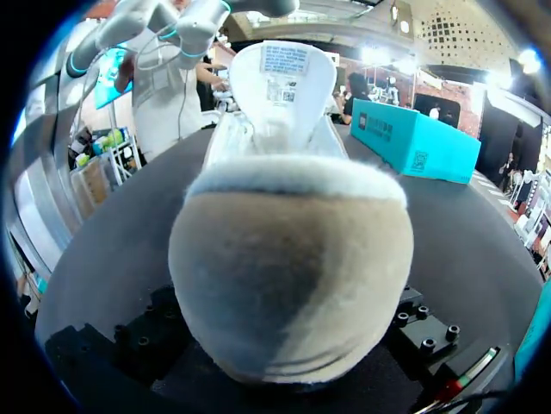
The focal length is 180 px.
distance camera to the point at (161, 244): 17 centimetres
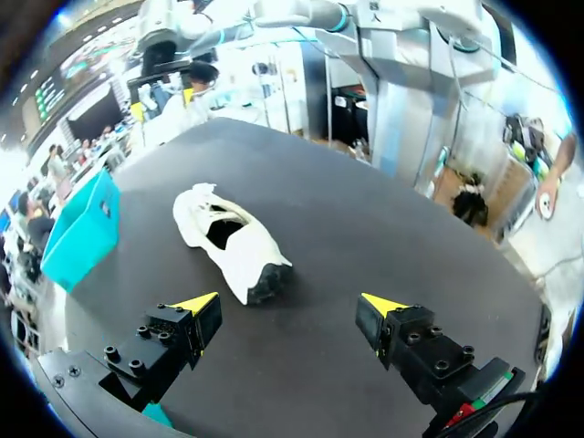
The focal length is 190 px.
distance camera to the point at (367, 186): 40 centimetres
